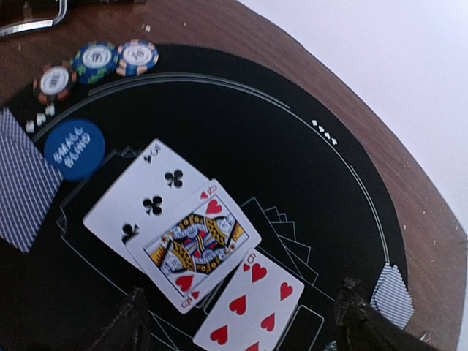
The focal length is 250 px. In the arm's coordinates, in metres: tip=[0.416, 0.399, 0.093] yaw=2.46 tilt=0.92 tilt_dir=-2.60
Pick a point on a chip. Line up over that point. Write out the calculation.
Chip: pixel (139, 58)
Going straight down, the gripper lands at: (196, 295)
Gap right in the picture: about -0.070 m
Gap up in the picture: about 0.191 m
Picture right, in the arm's axes = (cos(yaw), sin(yaw)) = (cos(2.46), sin(2.46)) = (-0.777, 0.630)
Picture up, in the arm's axes = (-sin(yaw), cos(yaw)) = (-0.630, -0.777)
Move = gap right * picture right + gap up * picture up = -0.070 * (-0.777, 0.630) + 0.191 * (-0.630, -0.777) = (-0.066, -0.193) m
Target = tip + move = (0.416, 0.399) + (-0.066, -0.193) = (0.350, 0.206) m
Distance to move = sqrt((-0.066)^2 + (-0.193)^2) = 0.204 m
Already lined up (within 0.02 m)? 0.204 >= 0.02, so no
